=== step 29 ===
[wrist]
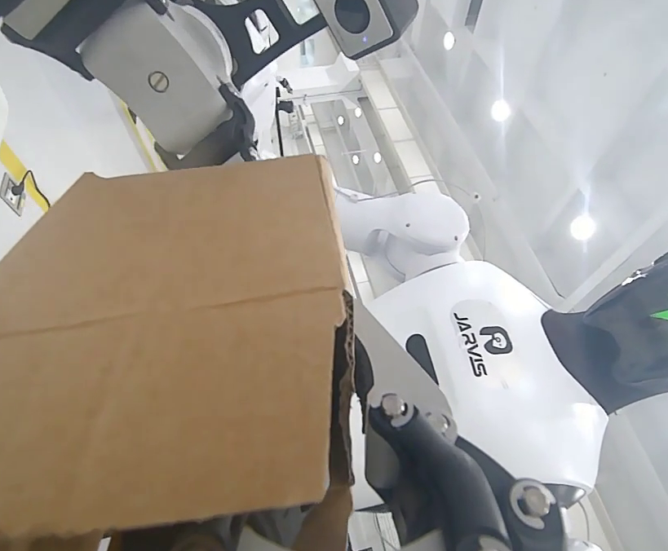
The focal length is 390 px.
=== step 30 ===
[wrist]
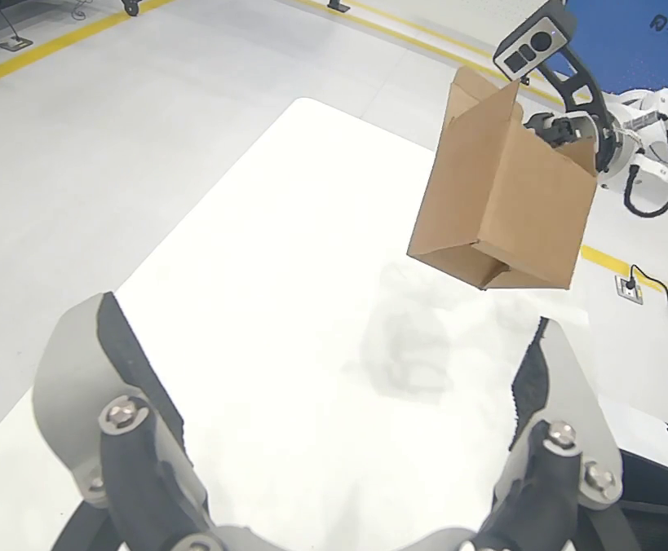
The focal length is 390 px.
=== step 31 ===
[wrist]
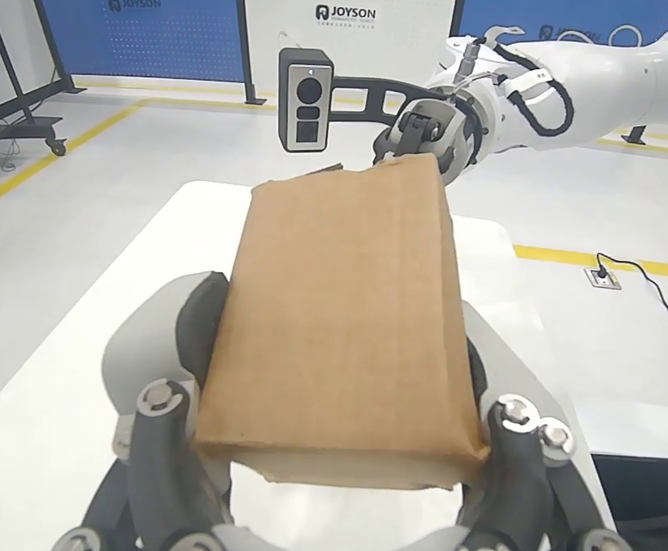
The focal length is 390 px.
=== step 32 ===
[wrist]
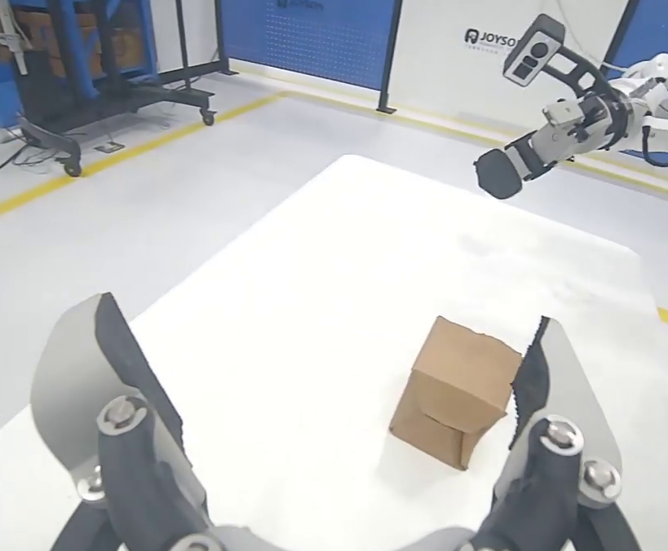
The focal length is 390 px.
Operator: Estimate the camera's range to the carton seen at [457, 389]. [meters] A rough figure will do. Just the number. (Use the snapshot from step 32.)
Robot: 0.3
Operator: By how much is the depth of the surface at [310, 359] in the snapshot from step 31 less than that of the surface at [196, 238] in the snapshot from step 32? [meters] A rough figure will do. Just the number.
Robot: 1.5
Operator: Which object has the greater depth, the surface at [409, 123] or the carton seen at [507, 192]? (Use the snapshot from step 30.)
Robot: surface at [409, 123]
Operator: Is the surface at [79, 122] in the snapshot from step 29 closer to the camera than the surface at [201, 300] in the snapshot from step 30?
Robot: Nope.
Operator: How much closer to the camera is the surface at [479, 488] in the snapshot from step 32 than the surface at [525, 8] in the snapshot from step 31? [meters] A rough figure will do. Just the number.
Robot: 2.2
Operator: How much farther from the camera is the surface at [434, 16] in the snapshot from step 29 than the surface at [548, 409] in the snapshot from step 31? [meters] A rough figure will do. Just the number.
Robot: 5.5
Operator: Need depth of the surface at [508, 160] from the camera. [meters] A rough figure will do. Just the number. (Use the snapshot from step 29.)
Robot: 5.0
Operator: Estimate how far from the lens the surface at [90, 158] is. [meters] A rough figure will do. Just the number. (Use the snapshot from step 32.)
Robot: 2.1
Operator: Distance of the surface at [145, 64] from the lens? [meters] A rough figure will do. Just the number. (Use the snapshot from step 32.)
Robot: 2.8
